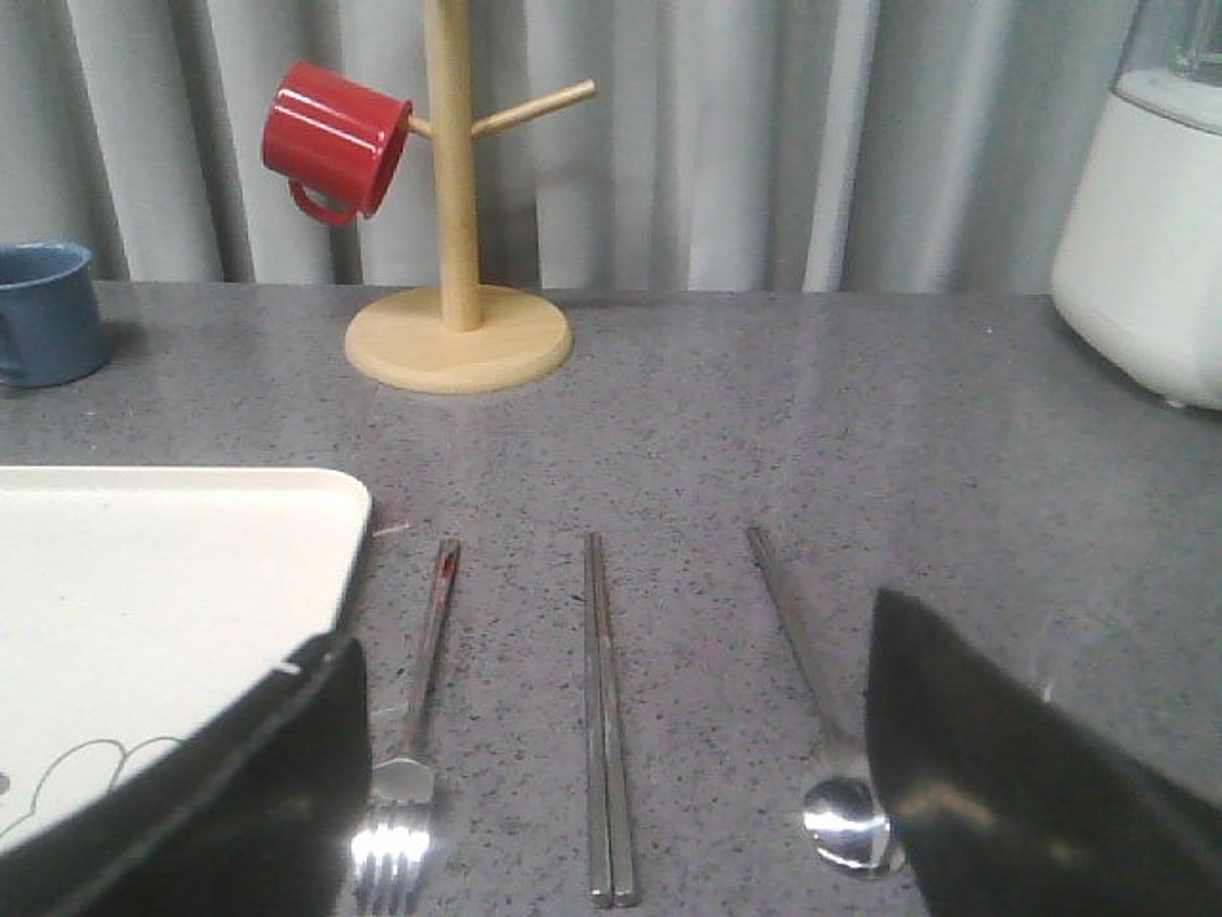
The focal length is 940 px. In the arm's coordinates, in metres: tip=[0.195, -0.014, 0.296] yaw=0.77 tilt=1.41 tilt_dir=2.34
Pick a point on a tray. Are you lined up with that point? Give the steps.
Tray: pixel (153, 610)
Spot straight below the gripper: below the picture
Offset right in the picture ~ -0.199 m
Offset up in the picture ~ 0.223 m
Picture right, in the arm's axes = (cos(yaw), sin(yaw)) = (cos(0.77), sin(0.77)) = (0.718, 0.696)
Picture up, in the arm's axes = (-sin(yaw), cos(yaw)) = (-0.696, 0.718)
Move = offset right * picture right + offset up * picture up = -0.199 * (0.718, 0.696) + 0.223 * (-0.696, 0.718) = (-0.298, 0.022) m
Target = tip + move = (0.195, -0.014) + (-0.298, 0.022) = (-0.103, 0.008) m
Distance to move = sqrt((-0.298)**2 + 0.022**2) = 0.299 m
Lined up (within 0.02 m)? 0.299 >= 0.02, so no
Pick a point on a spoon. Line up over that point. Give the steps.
Spoon: pixel (814, 696)
Spot straight below the gripper: below the picture
Offset right in the picture ~ 0.072 m
Offset up in the picture ~ 0.185 m
Picture right, in the arm's axes = (cos(yaw), sin(yaw)) = (cos(0.77), sin(0.77)) = (0.718, 0.696)
Picture up, in the arm's axes = (-sin(yaw), cos(yaw)) = (-0.696, 0.718)
Move = offset right * picture right + offset up * picture up = 0.072 * (0.718, 0.696) + 0.185 * (-0.696, 0.718) = (-0.077, 0.183) m
Target = tip + move = (0.195, -0.014) + (-0.077, 0.183) = (0.118, 0.169) m
Distance to move = sqrt((-0.077)**2 + 0.183**2) = 0.199 m
Lined up already (within 0.02 m)? 0.199 >= 0.02, so no
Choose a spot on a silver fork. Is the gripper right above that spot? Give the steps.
Silver fork: pixel (415, 715)
Spot straight below the gripper: below the picture
Offset right in the picture ~ -0.081 m
Offset up in the picture ~ 0.171 m
Picture right, in the arm's axes = (cos(yaw), sin(yaw)) = (cos(0.77), sin(0.77)) = (0.718, 0.696)
Picture up, in the arm's axes = (-sin(yaw), cos(yaw)) = (-0.696, 0.718)
Move = offset right * picture right + offset up * picture up = -0.081 * (0.718, 0.696) + 0.171 * (-0.696, 0.718) = (-0.177, 0.066) m
Target = tip + move = (0.195, -0.014) + (-0.177, 0.066) = (0.018, 0.052) m
Distance to move = sqrt((-0.177)**2 + 0.066**2) = 0.189 m
Lined up (within 0.02 m)? 0.189 >= 0.02, so no
